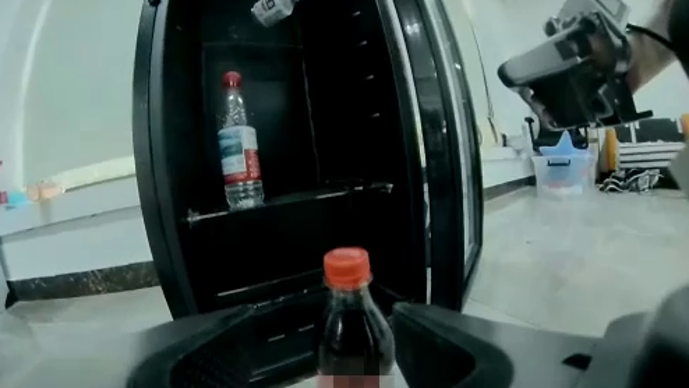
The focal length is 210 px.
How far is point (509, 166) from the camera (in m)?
1.452
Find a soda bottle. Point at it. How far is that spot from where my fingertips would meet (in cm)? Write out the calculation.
Where the fingertips would meet: pixel (337, 294), depth ≈ 11.0 cm
Soda bottle: pixel (239, 157), depth ≈ 31.0 cm
Ahead = object depth − fingertip depth = 31.0 − 11.0 = 20.0 cm
Right of the fingertips ≈ -13.8 cm
Down from the fingertips ≈ -11.7 cm
Total distance = √(ahead² + right² + down²) = √(20.0² + (-13.8)² + (-11.7)²) = 27.0 cm
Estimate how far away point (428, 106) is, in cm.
26.5
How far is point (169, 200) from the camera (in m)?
0.181
